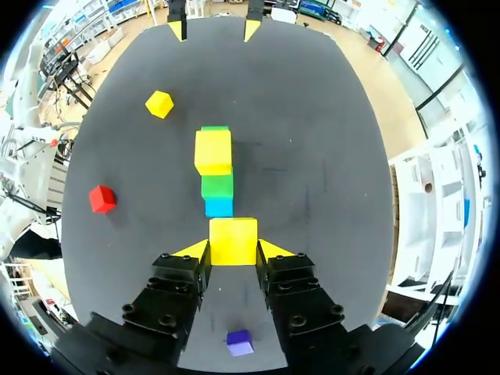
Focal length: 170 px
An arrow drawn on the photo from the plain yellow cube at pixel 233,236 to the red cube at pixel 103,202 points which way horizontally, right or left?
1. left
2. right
1
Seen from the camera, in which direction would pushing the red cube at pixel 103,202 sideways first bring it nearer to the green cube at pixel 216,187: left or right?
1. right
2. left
1
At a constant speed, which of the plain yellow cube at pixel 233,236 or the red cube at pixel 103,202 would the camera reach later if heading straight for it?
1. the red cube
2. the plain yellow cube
1
